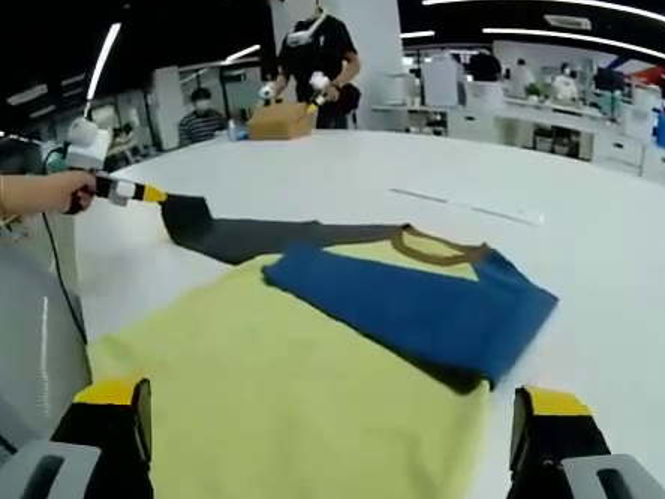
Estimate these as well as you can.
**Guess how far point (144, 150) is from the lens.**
4747mm

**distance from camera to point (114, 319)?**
326mm

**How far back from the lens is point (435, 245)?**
399mm

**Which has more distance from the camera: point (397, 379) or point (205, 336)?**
Point (205, 336)

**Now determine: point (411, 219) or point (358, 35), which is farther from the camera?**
Point (358, 35)

